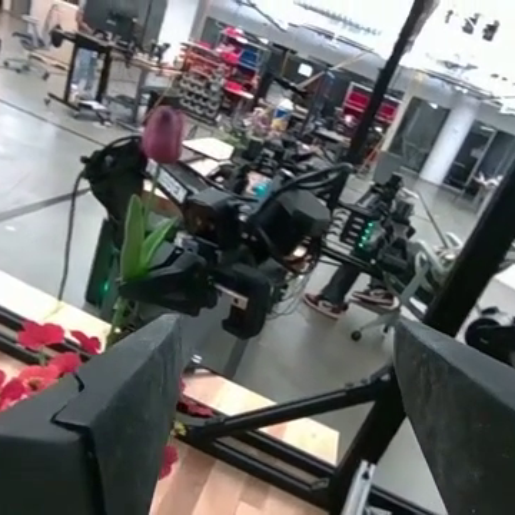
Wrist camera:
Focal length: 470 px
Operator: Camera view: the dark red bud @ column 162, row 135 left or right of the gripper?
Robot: left
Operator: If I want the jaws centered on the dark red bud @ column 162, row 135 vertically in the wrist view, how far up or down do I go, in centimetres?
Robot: up: 2.3
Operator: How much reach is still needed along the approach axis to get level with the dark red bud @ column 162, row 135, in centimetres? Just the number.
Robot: 29.9
